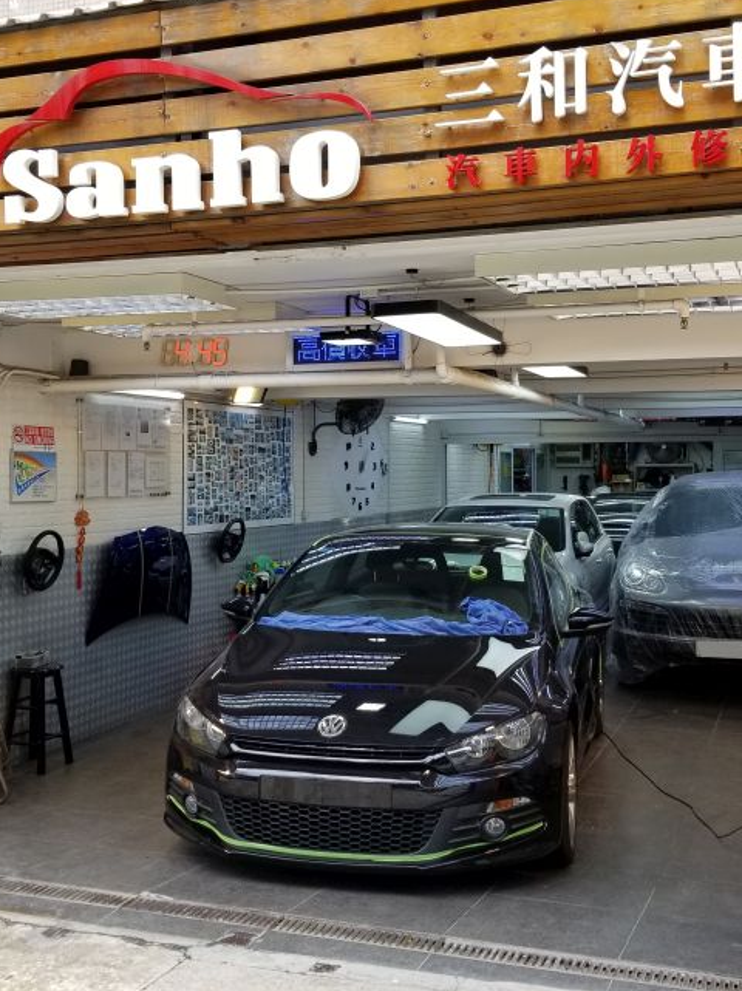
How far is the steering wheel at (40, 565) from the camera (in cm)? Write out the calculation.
Opposite edges: (53, 529), (33, 592)
True size ≈ 39.4 cm
Size in pixels = √((53 − 33)² + (592 − 529)²) = 66 px
Focal length ≈ 1160 px
Distance = focal length × true size / size in pixels = 1160 × 39.4 / 66 = 692.5 cm
